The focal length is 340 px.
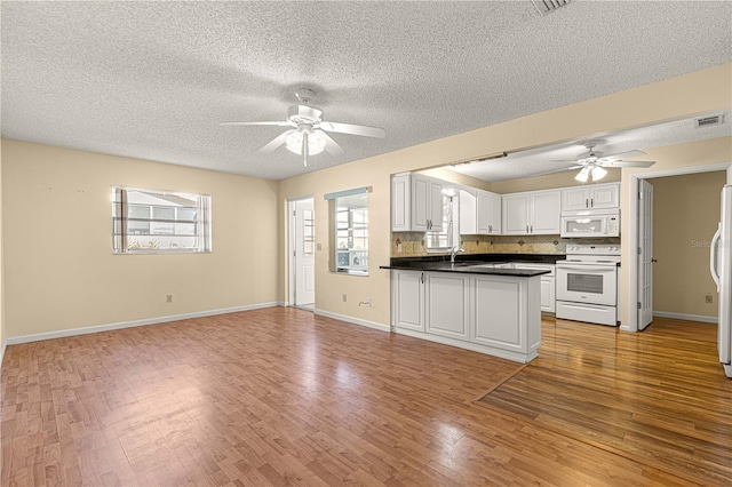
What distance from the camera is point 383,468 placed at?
1902 mm

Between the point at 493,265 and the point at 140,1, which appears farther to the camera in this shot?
the point at 493,265

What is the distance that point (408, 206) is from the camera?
473cm

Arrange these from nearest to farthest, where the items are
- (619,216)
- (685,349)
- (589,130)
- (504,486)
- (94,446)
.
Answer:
(504,486) < (94,446) < (589,130) < (685,349) < (619,216)

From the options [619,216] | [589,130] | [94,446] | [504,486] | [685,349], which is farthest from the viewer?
[619,216]

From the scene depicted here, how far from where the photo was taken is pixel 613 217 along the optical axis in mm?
5273

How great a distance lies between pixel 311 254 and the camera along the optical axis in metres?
7.24

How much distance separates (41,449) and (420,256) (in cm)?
450

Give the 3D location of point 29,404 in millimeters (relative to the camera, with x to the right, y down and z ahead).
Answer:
(-2660, 1269, 2672)

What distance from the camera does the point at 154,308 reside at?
541 centimetres

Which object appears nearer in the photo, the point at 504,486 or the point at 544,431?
the point at 504,486

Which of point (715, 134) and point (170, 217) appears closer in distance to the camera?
point (715, 134)

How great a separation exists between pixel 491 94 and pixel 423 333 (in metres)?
2.97

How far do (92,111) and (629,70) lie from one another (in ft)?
15.6

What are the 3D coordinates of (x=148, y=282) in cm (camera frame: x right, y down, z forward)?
(-344, 62, 534)

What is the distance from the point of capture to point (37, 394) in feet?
9.30

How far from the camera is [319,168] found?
5961 millimetres

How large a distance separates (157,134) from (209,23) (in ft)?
8.44

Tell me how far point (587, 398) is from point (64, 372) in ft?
15.8

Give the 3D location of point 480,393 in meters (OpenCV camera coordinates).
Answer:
(0.96, 1.26, 2.83)

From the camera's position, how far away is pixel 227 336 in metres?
4.64

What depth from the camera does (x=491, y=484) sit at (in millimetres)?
1768

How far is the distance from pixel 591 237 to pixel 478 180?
2169mm
